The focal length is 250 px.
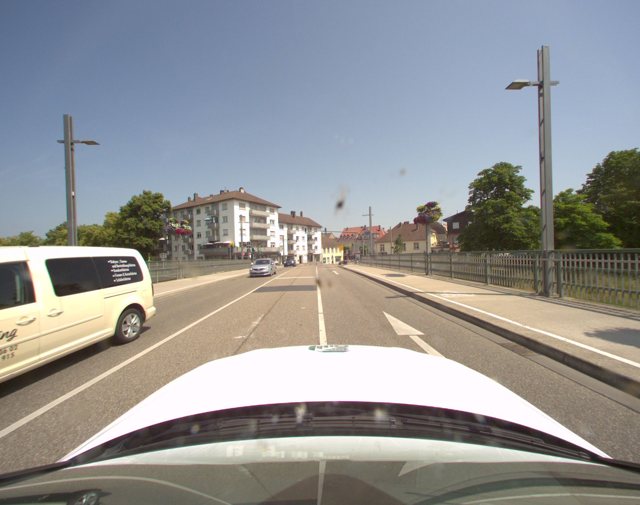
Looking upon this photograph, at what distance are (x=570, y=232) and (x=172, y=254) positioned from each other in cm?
7797

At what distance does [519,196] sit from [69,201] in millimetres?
37475

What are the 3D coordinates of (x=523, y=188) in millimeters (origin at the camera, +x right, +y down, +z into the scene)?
(24400, -7589, 28897)

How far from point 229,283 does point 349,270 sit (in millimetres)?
12470

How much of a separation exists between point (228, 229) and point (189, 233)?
125 ft

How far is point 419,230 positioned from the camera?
2673 inches

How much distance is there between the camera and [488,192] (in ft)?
102

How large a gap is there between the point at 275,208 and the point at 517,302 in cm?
6096

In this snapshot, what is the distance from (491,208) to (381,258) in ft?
50.6

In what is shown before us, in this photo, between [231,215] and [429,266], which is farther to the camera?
[231,215]

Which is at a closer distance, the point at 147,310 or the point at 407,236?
the point at 147,310

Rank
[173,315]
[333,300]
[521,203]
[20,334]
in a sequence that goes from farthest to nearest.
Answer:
1. [521,203]
2. [333,300]
3. [173,315]
4. [20,334]

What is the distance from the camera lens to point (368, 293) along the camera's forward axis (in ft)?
30.8

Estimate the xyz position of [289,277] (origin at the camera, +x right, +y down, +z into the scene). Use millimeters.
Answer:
(-2119, 1742, 17340)

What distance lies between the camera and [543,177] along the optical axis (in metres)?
6.91

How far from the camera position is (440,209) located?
13536 mm

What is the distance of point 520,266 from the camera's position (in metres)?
7.83

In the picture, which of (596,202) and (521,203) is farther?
(596,202)

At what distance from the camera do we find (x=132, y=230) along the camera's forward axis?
5418 centimetres

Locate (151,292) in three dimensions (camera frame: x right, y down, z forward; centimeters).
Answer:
(-360, 85, 534)

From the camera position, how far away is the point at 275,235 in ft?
208

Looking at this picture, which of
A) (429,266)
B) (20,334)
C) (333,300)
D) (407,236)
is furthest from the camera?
(407,236)

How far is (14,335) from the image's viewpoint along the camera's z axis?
2902 mm
